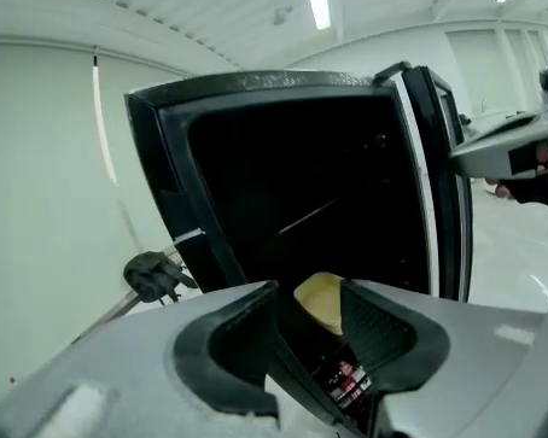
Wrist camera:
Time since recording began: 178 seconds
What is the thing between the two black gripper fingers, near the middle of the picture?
It looks like a yellowish container.
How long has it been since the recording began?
It has been 178 seconds since the recording began.
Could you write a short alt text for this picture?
A wrist-camera view of a gripper holding a yellowish container in front of an open, dark fridge-like appliance in a bright room.
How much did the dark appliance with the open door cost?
Can't tell from the photo.
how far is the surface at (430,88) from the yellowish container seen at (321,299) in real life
distance from the yellowish container seen at (321,299) to the surface at (430,88) is roughly 0.501 m
